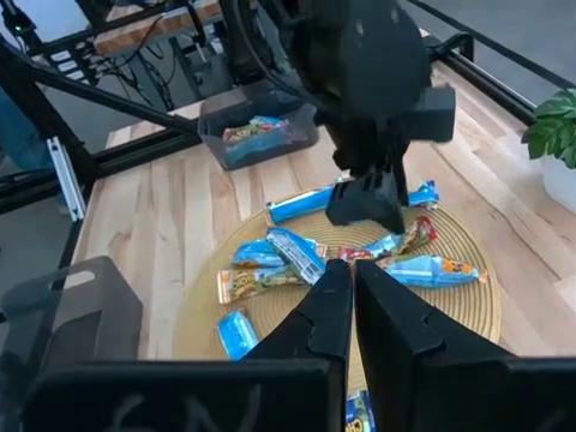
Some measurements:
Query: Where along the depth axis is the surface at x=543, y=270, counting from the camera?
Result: About 385 millimetres
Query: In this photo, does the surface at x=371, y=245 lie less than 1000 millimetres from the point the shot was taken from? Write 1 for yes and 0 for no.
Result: 1
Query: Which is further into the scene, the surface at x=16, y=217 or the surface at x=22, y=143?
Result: The surface at x=16, y=217
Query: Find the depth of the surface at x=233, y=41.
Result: About 625 millimetres
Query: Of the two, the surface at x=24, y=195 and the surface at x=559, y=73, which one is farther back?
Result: The surface at x=559, y=73
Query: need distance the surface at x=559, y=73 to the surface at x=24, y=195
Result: About 2417 millimetres
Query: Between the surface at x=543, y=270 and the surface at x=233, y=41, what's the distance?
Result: About 542 millimetres
